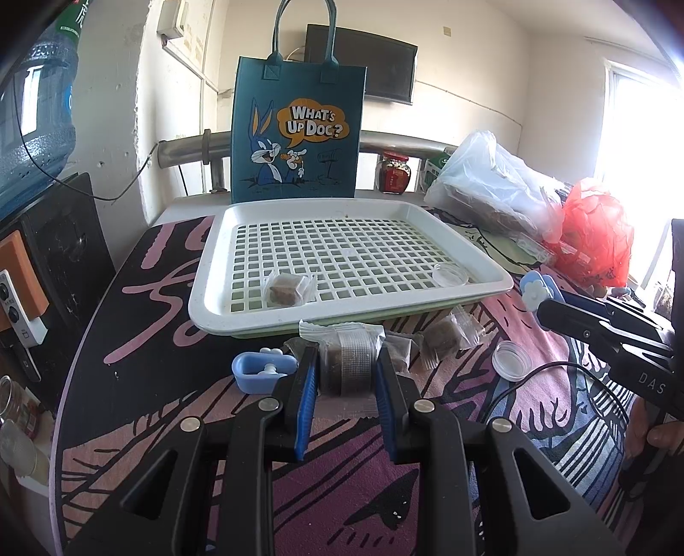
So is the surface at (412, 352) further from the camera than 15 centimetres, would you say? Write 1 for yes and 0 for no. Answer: 1
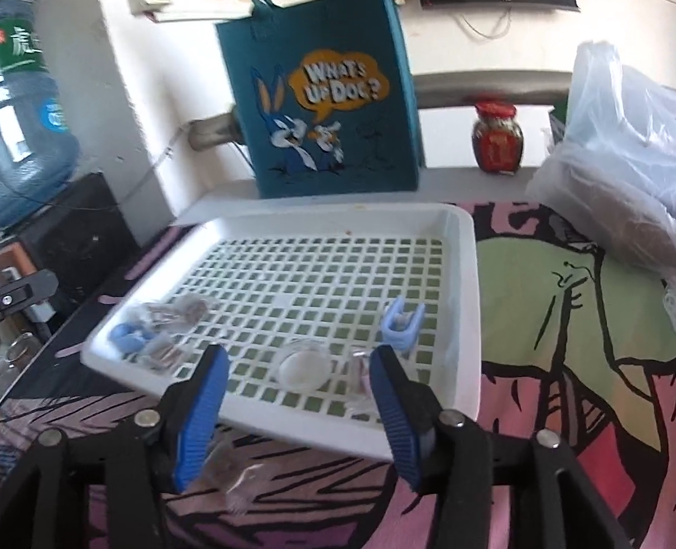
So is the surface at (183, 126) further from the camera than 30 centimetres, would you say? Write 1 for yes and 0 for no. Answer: 1
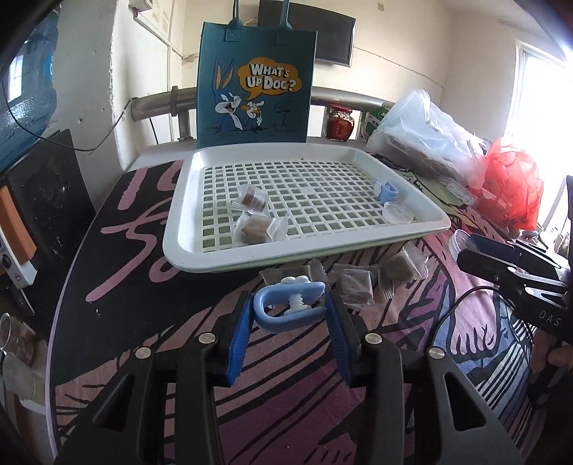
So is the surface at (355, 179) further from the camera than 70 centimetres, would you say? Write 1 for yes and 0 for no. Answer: 0
